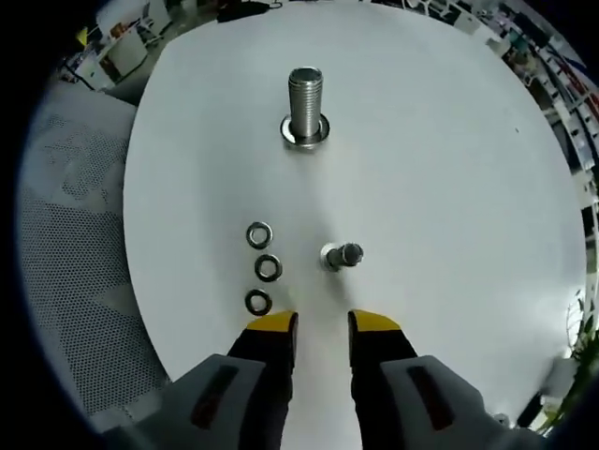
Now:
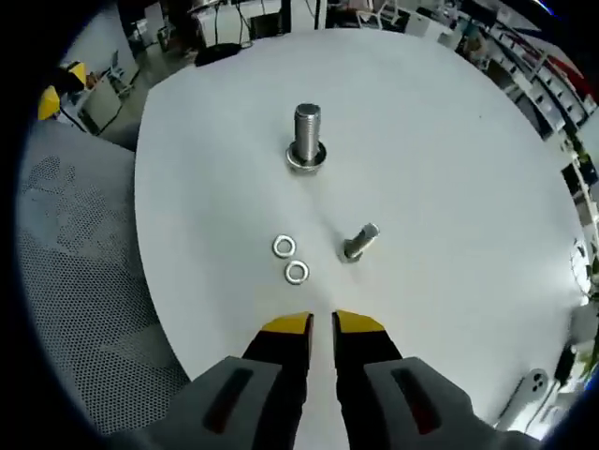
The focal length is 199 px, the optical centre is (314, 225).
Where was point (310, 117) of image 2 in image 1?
[308, 85]
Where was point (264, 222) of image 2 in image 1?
[245, 202]
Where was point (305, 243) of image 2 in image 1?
[285, 234]
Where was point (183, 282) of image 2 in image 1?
[158, 254]
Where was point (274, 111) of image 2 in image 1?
[285, 75]
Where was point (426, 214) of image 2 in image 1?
[436, 226]
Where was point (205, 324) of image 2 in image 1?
[173, 301]
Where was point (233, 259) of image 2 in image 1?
[206, 238]
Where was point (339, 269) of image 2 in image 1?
[317, 272]
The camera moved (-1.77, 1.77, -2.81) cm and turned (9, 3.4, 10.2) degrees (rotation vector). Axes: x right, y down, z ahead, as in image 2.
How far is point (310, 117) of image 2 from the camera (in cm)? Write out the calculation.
In image 1: (308, 85)
Lens distortion: too large to triangulate
Estimated depth ≈ 12.7 cm
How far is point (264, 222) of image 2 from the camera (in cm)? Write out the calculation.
In image 1: (245, 202)
Lens distortion: small
Corrected for the turn = (245, 202) rotated by (-9, -3.4, -10.2) degrees = (231, 247)
Disparity in x = 231 - 264 = -33 px
Pixels from centre = 231 - 314 = -83 px
Depth = (focal length × move right - pixels from centre × move ahead) / disparity = (199 × (-1.77) - (-83) × (-2.81)) / (-33) = (-352.23 - 233.23) / (-33) = -585.46 / (-33) = 17.7 cm
